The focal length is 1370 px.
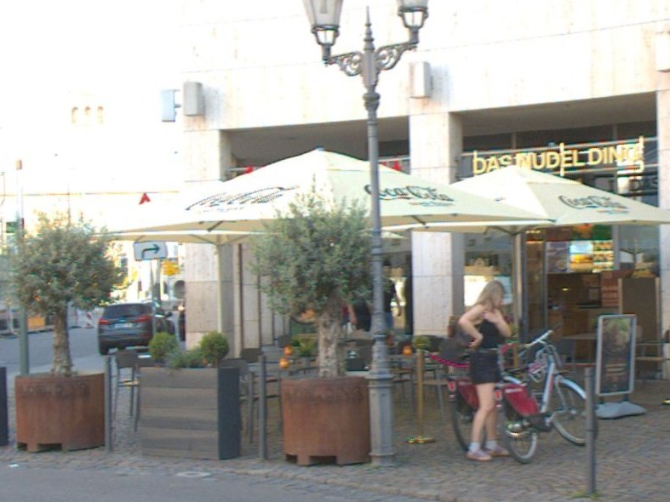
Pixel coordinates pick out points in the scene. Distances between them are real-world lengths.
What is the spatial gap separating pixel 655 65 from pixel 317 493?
11.9 m

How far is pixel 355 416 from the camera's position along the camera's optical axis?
12.5 meters

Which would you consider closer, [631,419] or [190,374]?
[190,374]

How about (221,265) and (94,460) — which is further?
(221,265)

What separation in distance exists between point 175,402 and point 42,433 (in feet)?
6.07

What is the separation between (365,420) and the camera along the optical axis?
12.5 meters

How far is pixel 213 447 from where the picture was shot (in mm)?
13442

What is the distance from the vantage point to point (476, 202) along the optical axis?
15521 mm

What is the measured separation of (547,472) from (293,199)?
4122 mm

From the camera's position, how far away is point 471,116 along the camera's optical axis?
23.6m

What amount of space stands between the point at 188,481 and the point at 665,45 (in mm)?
11493

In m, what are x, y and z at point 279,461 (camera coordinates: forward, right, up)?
(12.70, -0.50, -1.85)

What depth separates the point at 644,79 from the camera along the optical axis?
2072 cm

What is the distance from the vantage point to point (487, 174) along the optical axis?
737 inches

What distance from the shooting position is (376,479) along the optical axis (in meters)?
11.5

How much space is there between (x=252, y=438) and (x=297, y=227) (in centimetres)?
296

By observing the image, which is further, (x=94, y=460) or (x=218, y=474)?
(x=94, y=460)

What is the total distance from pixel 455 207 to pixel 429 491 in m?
4.56

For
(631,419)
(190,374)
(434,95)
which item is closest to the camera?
(190,374)

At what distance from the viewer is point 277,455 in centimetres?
1324

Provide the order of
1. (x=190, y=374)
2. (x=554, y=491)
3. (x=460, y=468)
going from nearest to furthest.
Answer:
(x=554, y=491) < (x=460, y=468) < (x=190, y=374)

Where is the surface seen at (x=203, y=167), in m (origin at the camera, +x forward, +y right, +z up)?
(24.79, -2.32, 1.42)

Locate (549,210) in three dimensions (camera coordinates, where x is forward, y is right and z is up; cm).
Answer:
(1650, 259, 47)
